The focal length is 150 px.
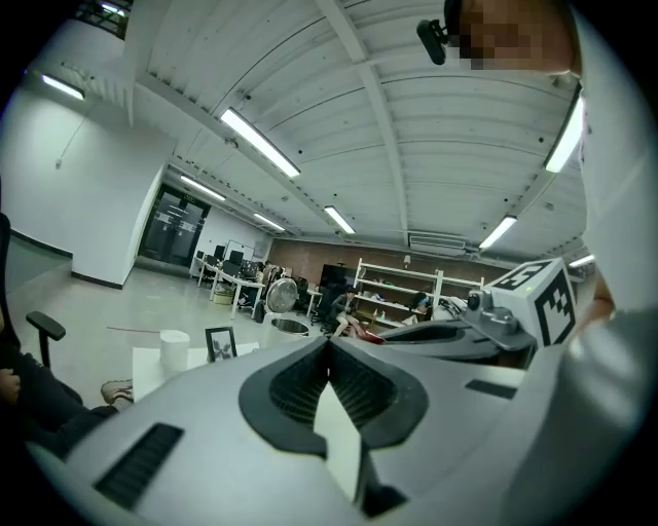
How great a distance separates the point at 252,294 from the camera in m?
3.121

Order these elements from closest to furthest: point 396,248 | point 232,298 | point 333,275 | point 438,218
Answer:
point 438,218
point 232,298
point 396,248
point 333,275

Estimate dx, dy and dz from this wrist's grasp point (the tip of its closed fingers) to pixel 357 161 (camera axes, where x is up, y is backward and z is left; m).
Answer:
(1.504, -1.859, -0.405)

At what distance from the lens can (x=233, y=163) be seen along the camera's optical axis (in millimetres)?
2474

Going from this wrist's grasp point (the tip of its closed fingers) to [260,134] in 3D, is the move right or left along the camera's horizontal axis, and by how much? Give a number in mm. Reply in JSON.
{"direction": "left", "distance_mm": 742}

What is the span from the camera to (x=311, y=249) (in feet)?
17.666

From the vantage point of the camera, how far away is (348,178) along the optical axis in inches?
94.13

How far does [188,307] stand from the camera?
2.296m

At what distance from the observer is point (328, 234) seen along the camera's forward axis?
16.836 feet

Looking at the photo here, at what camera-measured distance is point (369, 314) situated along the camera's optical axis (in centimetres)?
360.7

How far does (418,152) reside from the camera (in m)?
1.494

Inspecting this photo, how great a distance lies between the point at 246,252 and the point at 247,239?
429 millimetres

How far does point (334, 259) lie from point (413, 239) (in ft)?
7.984

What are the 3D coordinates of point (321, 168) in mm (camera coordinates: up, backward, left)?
(1545, -2313, 115)

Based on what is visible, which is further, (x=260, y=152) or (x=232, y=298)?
(x=232, y=298)

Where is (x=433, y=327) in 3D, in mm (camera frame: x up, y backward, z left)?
(-66, -136, -108)

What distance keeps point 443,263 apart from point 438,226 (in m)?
1.198

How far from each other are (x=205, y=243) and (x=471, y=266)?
7.633 metres

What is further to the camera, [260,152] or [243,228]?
[243,228]

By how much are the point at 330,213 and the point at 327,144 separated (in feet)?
4.577

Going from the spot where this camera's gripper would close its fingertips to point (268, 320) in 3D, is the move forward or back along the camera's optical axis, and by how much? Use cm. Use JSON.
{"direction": "forward", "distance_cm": 41.2}

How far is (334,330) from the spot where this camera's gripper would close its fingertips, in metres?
3.672

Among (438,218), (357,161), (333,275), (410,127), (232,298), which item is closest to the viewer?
(410,127)

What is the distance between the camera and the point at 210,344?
0.421 metres

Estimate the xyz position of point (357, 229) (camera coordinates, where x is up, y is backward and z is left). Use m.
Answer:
(0.986, -4.452, -0.848)

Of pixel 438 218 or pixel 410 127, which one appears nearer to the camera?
pixel 410 127

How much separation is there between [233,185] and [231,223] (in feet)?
5.317
